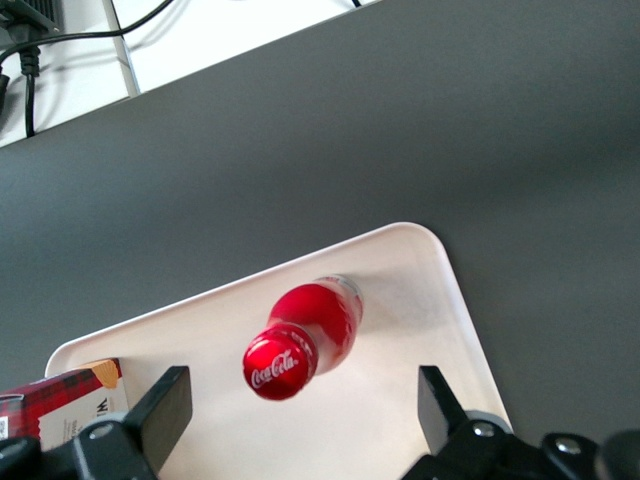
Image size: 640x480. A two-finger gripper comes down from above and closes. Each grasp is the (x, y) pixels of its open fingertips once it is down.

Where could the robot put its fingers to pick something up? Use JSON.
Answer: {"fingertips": [[259, 301], [344, 373]]}

